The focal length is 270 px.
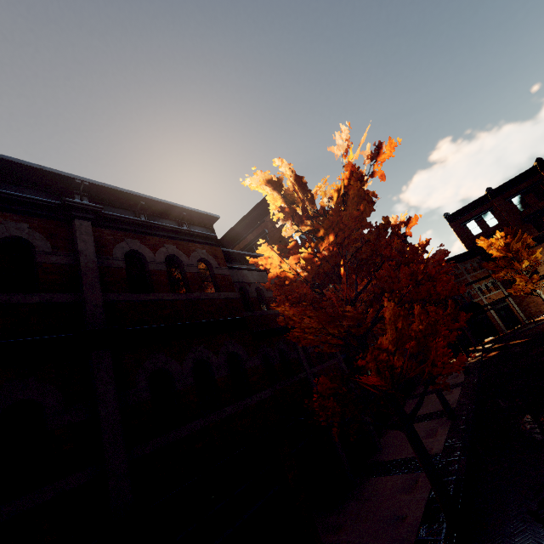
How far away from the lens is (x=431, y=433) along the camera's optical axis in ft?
38.3

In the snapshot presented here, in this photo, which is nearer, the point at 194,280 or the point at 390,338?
the point at 390,338

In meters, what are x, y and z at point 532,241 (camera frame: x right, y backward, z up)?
(26.80, -27.98, 3.10)

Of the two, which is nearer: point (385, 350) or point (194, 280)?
point (385, 350)

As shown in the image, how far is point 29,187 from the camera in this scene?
5.36m

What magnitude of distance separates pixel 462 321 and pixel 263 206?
1568cm

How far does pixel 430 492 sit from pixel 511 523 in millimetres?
2173

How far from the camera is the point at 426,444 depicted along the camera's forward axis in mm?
10922

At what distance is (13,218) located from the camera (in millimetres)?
4926

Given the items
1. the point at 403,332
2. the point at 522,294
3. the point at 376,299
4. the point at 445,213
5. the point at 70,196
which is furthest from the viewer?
the point at 445,213

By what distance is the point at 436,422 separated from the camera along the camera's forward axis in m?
12.7

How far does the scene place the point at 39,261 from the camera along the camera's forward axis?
486 centimetres

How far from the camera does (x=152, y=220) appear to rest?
23.8ft

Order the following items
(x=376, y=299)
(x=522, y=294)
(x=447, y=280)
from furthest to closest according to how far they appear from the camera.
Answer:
(x=522, y=294) > (x=447, y=280) > (x=376, y=299)

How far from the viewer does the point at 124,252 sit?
6164mm

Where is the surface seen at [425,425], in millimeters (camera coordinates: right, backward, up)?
(7258, -12867, -7258)

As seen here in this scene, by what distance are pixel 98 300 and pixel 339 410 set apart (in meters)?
6.03

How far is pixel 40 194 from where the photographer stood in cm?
547

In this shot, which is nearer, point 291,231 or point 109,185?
point 109,185

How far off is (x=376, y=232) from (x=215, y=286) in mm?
5022

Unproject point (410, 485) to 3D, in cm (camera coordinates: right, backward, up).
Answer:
(435, -852, -670)

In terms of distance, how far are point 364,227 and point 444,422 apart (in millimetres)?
10602

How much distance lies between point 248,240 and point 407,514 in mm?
15841
